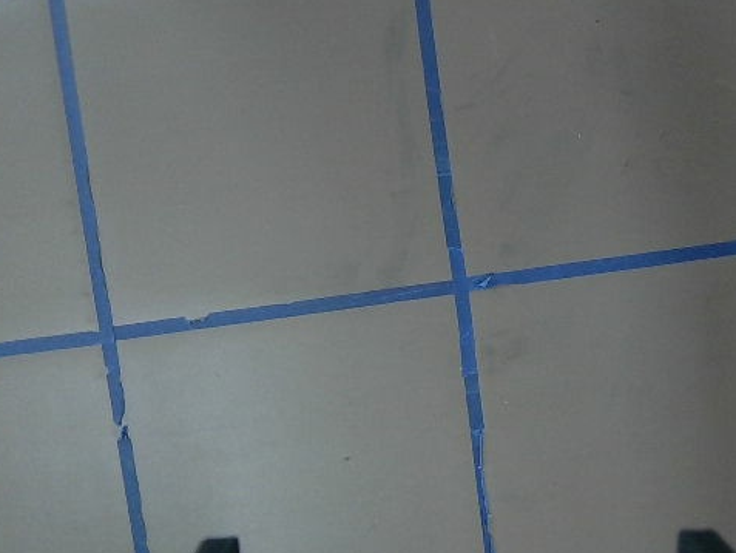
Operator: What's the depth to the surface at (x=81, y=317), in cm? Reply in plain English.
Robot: From where the picture was taken, the surface at (x=81, y=317) is about 49.6 cm away.
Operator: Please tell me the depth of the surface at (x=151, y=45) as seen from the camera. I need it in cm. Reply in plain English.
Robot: The surface at (x=151, y=45) sits 48.5 cm from the camera.
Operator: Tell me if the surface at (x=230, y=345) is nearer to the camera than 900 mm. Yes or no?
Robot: yes
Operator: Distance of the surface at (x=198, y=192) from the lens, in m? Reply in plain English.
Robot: The surface at (x=198, y=192) appears at a camera distance of 0.490 m.
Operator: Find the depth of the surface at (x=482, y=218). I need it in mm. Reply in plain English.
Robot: From where the picture was taken, the surface at (x=482, y=218) is about 485 mm away.
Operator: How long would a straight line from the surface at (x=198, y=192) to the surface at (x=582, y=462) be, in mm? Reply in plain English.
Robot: Straight-line distance, the surface at (x=198, y=192) to the surface at (x=582, y=462): 323 mm.
